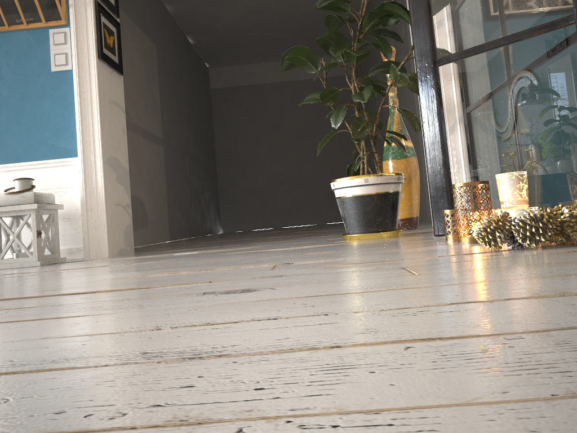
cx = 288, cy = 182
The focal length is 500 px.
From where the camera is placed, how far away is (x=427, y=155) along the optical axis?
1896mm

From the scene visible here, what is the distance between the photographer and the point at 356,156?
8.68 ft

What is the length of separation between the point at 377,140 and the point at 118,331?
6.49m

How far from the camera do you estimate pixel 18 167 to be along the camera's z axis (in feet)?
9.61

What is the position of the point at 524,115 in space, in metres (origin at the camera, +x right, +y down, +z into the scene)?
(0.78, -0.22, 1.64)

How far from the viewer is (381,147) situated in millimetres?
6674

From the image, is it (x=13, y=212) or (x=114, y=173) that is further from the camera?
(x=114, y=173)

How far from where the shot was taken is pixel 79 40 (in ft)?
9.66

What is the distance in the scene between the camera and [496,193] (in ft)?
5.63

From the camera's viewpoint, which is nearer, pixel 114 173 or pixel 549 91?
pixel 549 91

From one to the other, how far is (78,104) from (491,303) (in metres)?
2.79

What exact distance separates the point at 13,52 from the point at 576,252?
3123 mm

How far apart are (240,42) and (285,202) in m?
2.83

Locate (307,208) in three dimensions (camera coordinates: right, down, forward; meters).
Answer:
(0.33, 0.47, 8.84)

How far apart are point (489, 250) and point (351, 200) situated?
1.06 meters

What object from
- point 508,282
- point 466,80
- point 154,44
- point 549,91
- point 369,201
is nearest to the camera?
point 508,282

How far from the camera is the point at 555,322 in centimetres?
49

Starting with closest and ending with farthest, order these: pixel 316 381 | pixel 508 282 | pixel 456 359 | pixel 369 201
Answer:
pixel 316 381
pixel 456 359
pixel 508 282
pixel 369 201

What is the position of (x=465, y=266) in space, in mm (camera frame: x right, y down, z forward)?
(351, 167, 991)

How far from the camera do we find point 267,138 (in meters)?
8.97

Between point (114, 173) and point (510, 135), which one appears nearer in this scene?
point (510, 135)

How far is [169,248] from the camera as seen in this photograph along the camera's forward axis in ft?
11.5

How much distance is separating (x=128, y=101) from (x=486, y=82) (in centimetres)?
373
